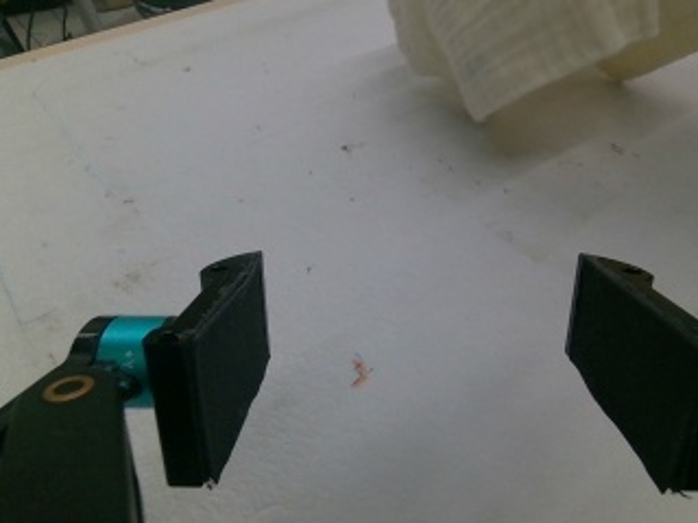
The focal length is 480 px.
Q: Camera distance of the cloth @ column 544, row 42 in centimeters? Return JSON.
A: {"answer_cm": 21.3}
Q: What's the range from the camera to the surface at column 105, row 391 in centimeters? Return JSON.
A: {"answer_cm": 6.7}
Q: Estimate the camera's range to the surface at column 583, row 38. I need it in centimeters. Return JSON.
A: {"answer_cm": 20.7}
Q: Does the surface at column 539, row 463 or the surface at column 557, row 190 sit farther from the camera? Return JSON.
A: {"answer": "surface at column 557, row 190"}
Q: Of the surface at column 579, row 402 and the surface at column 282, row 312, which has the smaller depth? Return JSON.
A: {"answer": "surface at column 579, row 402"}
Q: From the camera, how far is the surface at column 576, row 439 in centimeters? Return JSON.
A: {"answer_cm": 14.8}
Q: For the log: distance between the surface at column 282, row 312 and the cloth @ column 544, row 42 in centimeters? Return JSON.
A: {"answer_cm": 17.0}
